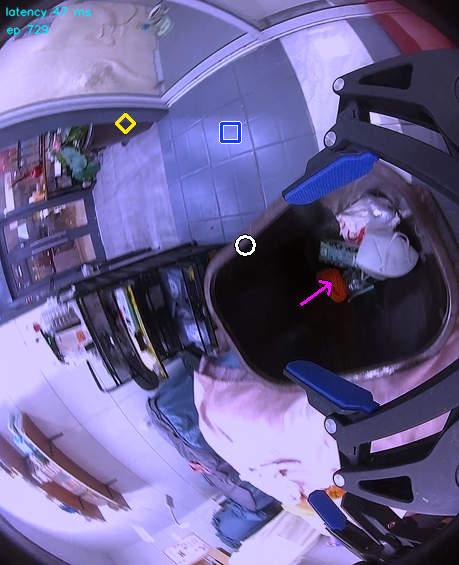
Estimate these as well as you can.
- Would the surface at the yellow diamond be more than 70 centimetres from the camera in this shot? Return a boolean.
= true
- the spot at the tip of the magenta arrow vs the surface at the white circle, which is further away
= spot at the tip of the magenta arrow
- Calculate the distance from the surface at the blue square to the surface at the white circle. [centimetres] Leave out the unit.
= 94.1
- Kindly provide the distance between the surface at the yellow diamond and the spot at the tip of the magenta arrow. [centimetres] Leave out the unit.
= 178.3
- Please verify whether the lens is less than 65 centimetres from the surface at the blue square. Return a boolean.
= false
